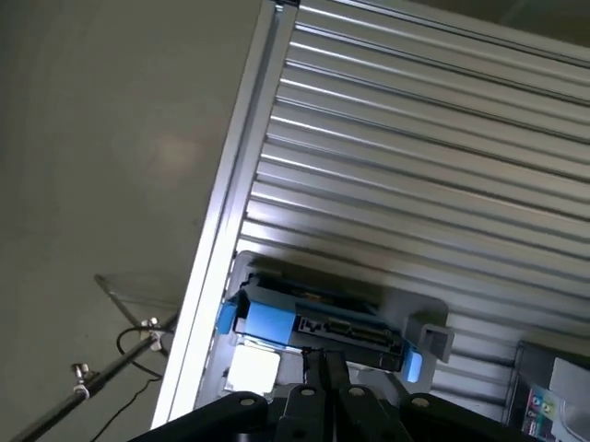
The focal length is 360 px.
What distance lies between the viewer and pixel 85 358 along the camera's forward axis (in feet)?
3.835

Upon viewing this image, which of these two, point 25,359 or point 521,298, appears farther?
point 25,359

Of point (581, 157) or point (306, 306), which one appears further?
point (581, 157)

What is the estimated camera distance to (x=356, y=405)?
0.317 ft

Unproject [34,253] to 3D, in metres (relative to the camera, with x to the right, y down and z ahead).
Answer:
(-0.857, 0.094, 1.184)

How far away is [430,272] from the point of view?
1.198ft

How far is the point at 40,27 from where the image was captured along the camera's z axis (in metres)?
1.227

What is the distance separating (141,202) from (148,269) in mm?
223

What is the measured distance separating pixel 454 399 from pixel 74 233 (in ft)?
4.003

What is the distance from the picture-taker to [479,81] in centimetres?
37.1

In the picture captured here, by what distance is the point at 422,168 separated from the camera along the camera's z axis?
36.8 centimetres

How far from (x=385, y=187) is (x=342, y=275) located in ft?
0.326

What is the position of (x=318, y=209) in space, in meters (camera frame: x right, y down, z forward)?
(0.024, -0.016, 0.364)

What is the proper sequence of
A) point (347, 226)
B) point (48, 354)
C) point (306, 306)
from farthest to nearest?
point (48, 354) > point (347, 226) > point (306, 306)

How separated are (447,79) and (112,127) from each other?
115.2 centimetres

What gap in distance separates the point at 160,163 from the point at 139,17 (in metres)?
0.516

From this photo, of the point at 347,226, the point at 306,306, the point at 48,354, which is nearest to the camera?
the point at 306,306

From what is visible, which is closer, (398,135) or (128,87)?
(398,135)

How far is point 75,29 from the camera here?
1.228m

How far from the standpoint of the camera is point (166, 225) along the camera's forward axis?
3.897 feet

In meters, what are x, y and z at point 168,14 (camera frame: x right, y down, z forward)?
(-0.431, -0.722, 1.228)

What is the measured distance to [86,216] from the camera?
1189mm

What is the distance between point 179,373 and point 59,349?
42.49 inches
